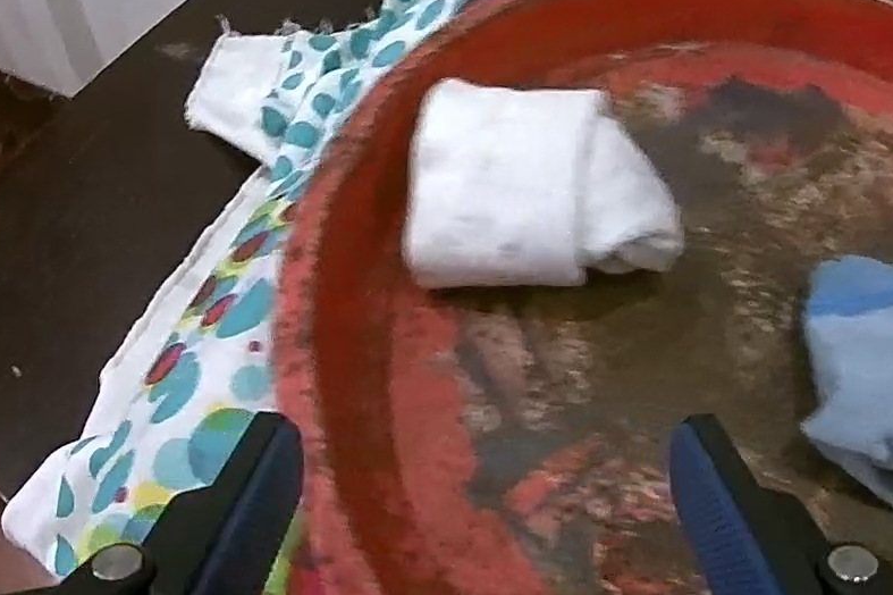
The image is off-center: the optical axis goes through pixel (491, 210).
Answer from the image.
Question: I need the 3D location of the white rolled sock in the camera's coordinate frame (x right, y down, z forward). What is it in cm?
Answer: (1.4, -1.1, 18.0)

